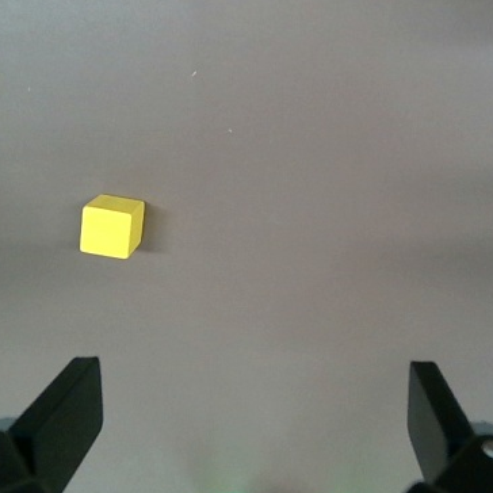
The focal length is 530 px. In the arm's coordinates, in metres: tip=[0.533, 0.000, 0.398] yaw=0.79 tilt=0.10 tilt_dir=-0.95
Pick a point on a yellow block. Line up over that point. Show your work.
Yellow block: at (111, 225)
Where the gripper would land: (286, 160)
Gap right in the picture ≈ -0.174 m
Gap up in the picture ≈ -0.054 m
Picture right, in the arm's axes = (cos(yaw), sin(yaw)) = (cos(0.79), sin(0.79)) = (0.704, 0.710)
Picture up, in the arm's axes = (-sin(yaw), cos(yaw)) = (-0.710, 0.704)
Move = gap right × picture right + gap up × picture up = -0.174 × (0.704, 0.710) + (-0.054) × (-0.710, 0.704) = (-0.084, -0.162) m
New position = tip + move = (0.533, 0.000) + (-0.084, -0.162) = (0.449, -0.162) m
Distance to move = √((-0.084)² + (-0.162)²) = 0.182 m
Lined up already (within 0.02 m)? 0.182 ≥ 0.02, so no
